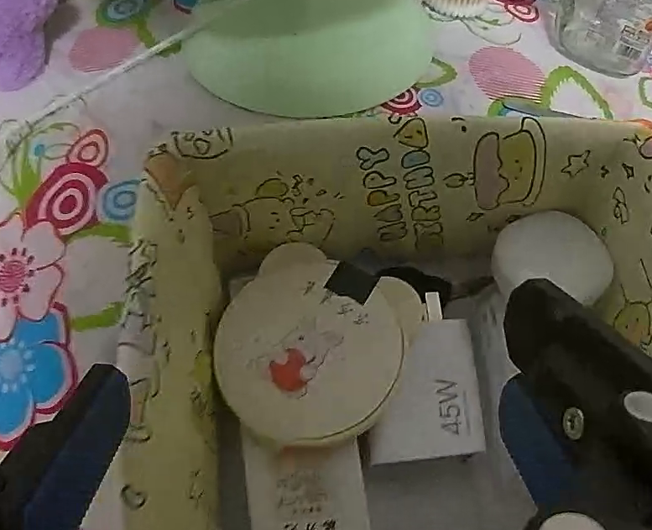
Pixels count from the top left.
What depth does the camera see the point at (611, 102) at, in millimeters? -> Roughly 318 mm from the viewpoint.
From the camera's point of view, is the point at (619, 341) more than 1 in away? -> yes
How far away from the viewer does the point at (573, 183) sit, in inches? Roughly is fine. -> It's about 8 in away.
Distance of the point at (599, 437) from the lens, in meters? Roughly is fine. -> Its depth is about 0.06 m.
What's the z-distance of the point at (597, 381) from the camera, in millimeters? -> Looks like 73 mm.
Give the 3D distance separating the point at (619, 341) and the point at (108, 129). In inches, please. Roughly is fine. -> About 12 in.
